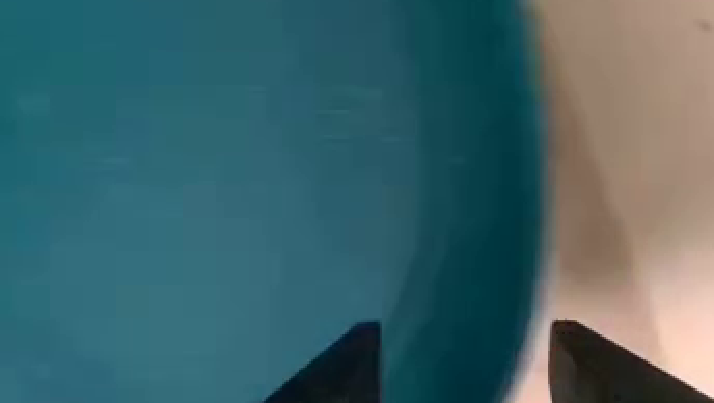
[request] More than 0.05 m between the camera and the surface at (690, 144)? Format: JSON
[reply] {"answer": true}
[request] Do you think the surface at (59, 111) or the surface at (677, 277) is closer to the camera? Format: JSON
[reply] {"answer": "surface at (677, 277)"}
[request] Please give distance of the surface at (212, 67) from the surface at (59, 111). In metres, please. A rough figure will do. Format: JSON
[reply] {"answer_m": 0.03}
